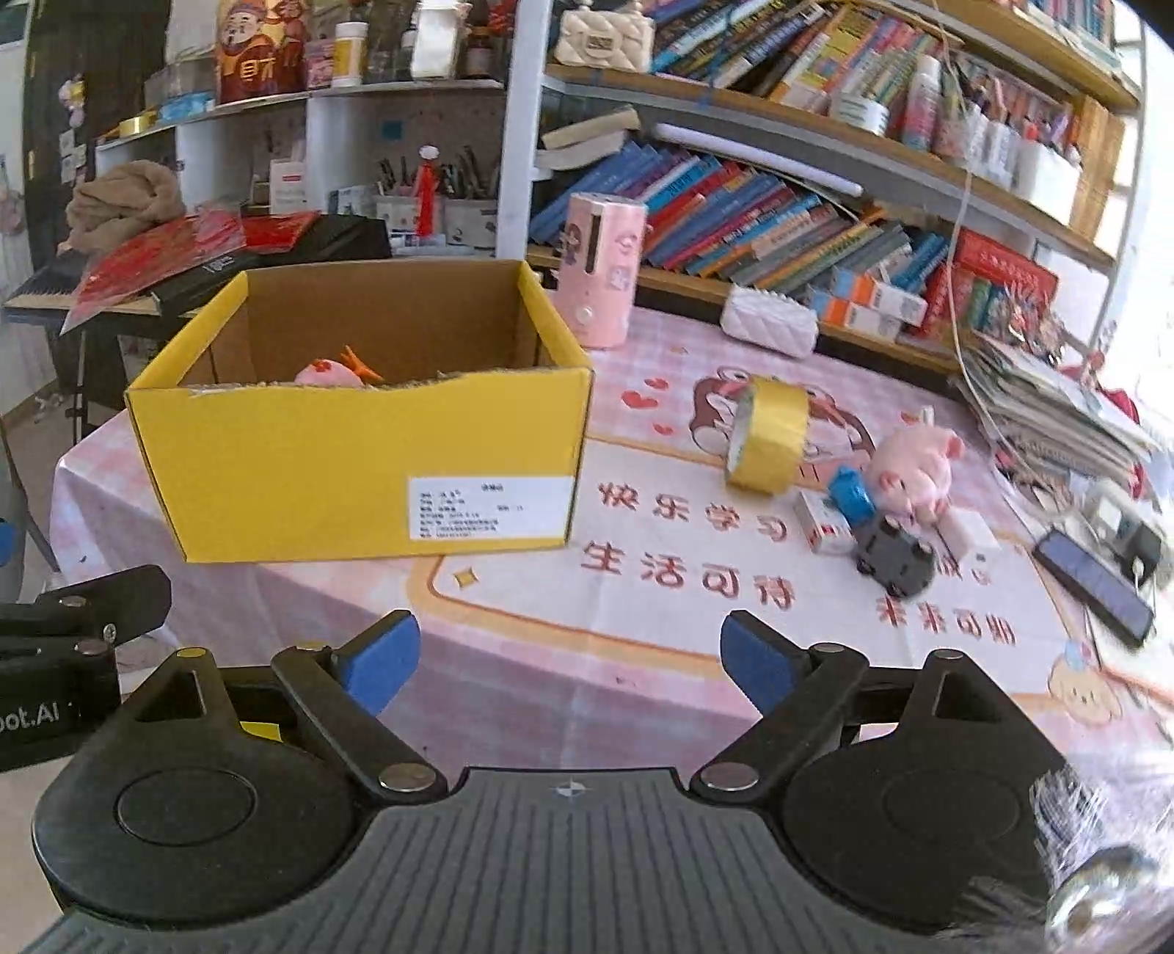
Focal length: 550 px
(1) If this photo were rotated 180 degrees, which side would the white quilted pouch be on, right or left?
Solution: left
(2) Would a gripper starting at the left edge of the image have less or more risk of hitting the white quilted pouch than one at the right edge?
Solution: less
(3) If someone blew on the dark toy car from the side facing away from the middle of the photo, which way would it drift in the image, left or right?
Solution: left
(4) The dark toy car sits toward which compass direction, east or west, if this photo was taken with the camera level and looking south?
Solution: west
